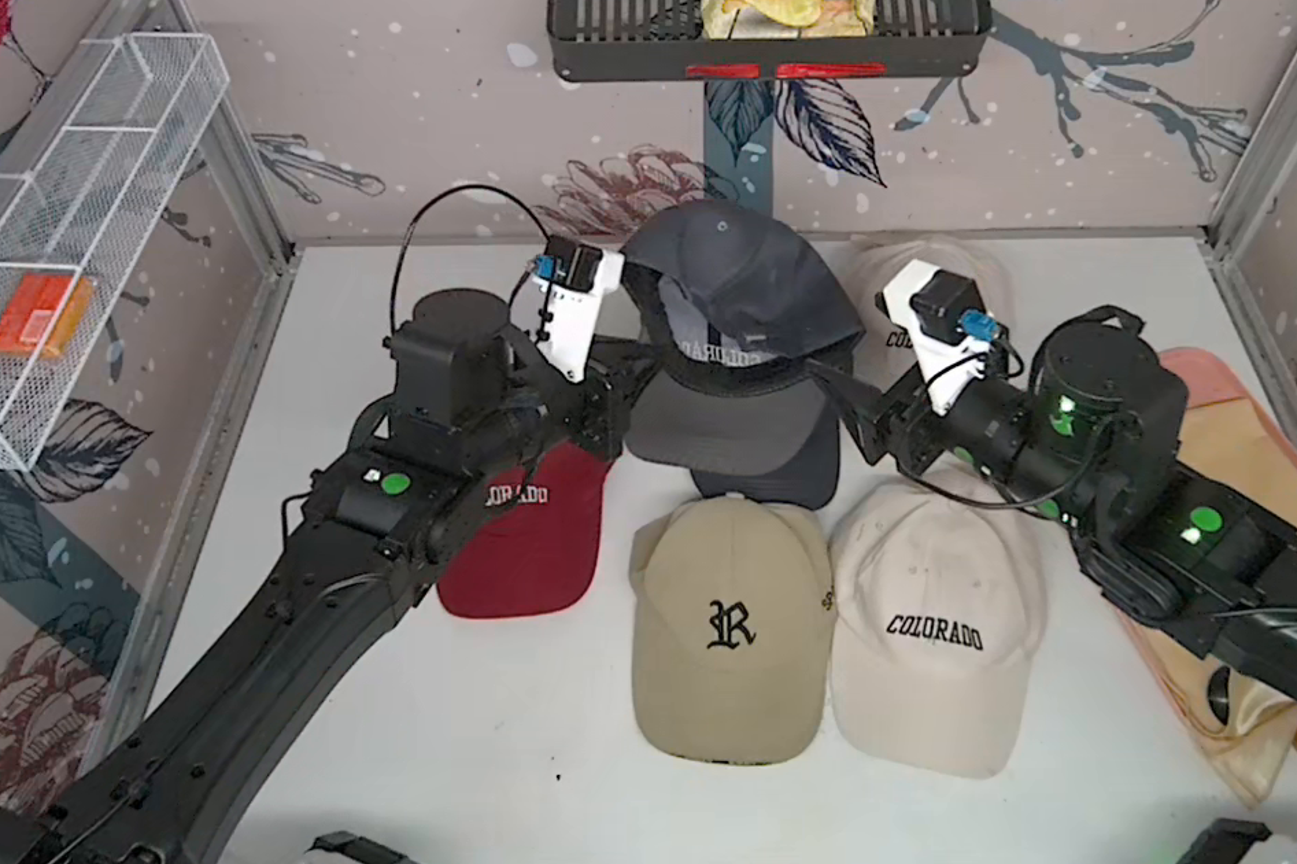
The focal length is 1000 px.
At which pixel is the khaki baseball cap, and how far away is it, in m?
(732, 594), 0.865 m
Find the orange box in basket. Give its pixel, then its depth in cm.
(39, 316), 72.8 cm
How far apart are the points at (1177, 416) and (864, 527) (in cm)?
43.6
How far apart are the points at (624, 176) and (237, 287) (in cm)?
49.8
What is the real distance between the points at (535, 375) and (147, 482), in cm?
58.5
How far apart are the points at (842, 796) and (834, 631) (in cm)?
13.6
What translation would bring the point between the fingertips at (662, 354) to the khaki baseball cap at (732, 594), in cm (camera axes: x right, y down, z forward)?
5.7, 21.2, 10.7
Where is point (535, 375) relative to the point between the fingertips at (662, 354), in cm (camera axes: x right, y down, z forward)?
-8.2, 1.1, -9.0
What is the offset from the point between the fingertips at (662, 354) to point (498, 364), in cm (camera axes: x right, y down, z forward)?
-9.1, 0.0, -16.6
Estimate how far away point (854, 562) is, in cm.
91.5
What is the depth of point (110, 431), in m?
0.955
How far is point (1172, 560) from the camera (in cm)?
51.2
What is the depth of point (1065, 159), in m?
1.225
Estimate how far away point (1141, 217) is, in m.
1.259
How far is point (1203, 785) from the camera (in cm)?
82.4
